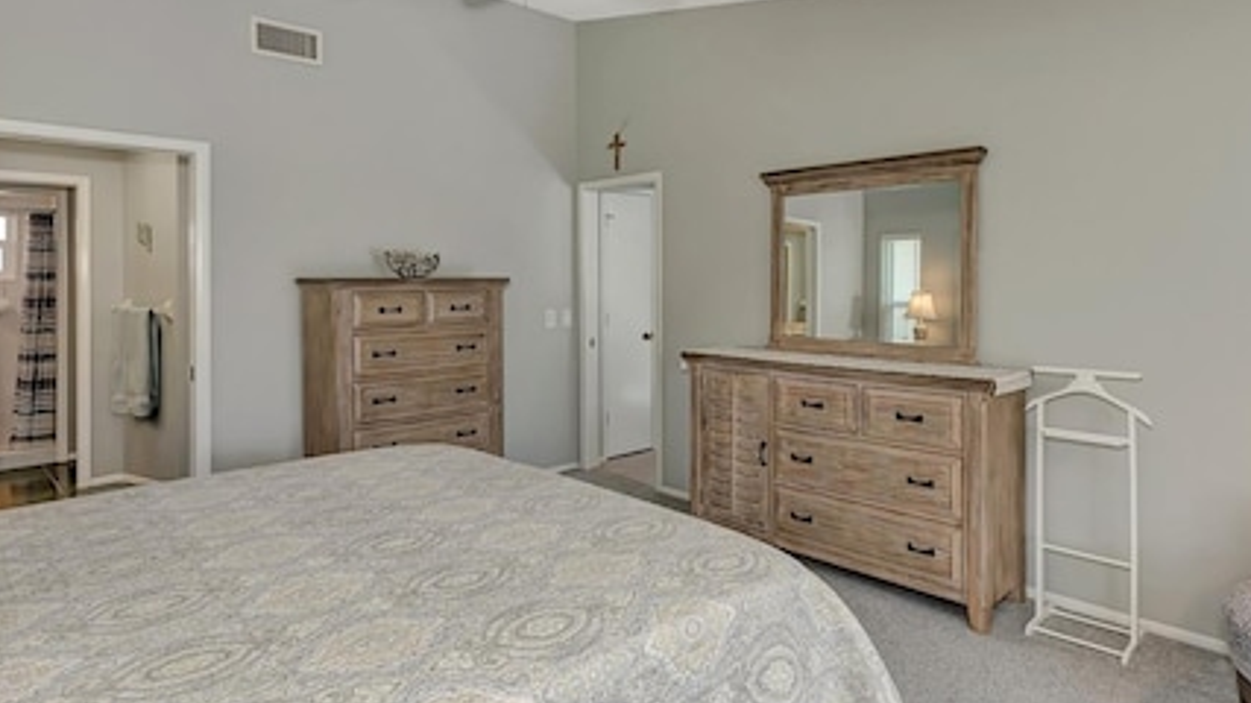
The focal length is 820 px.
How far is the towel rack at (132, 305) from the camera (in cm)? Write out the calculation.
Edges: (116, 309), (174, 311)
Real span ~ 36.5 cm
Apparent span = sqrt((174 - 116)**2 + (311 - 309)**2) = 58 px
Distance = focal length * real span / apparent span = 820 * 36.5 / 58 = 516.0 cm
